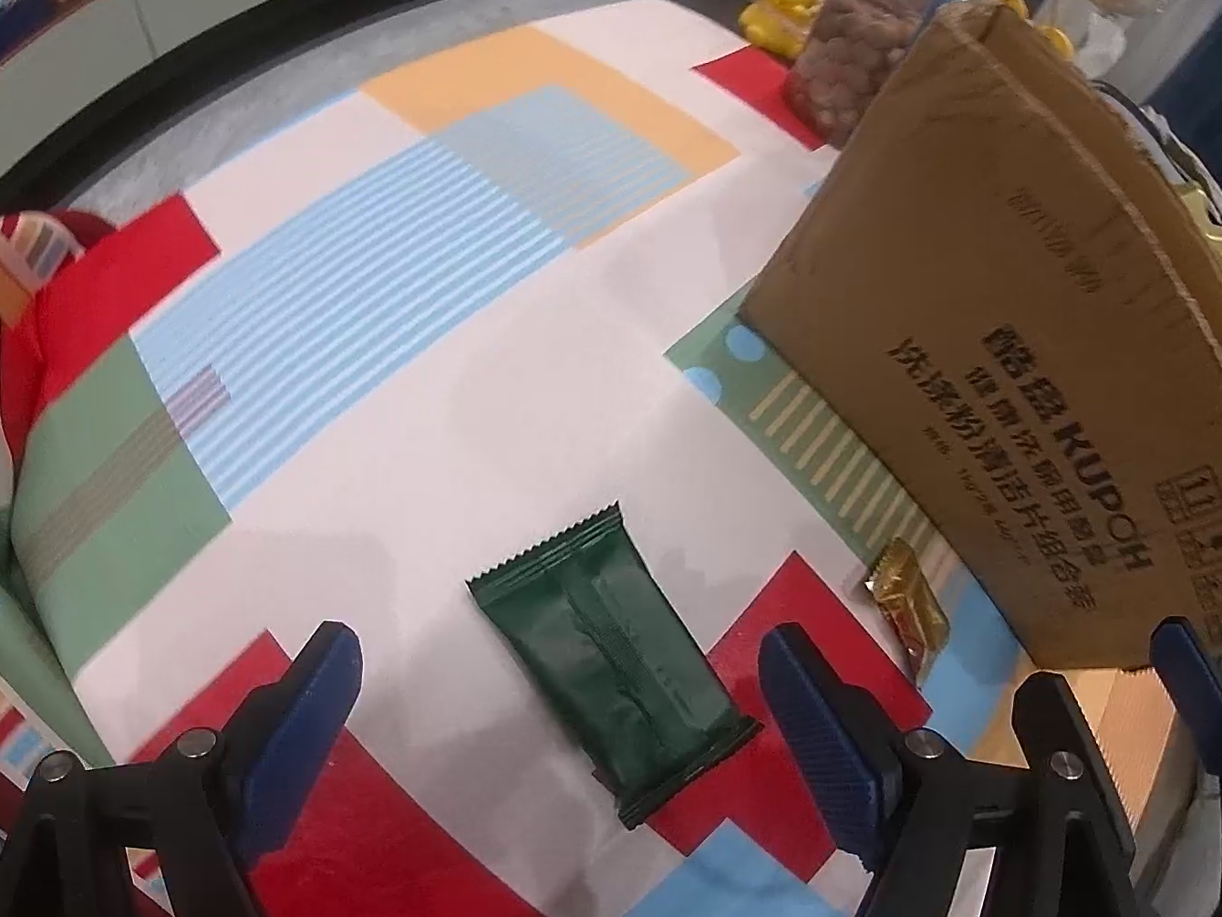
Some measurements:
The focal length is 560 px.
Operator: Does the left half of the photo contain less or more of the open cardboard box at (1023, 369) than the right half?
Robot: less
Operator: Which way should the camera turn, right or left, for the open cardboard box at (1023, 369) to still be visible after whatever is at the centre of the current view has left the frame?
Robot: right
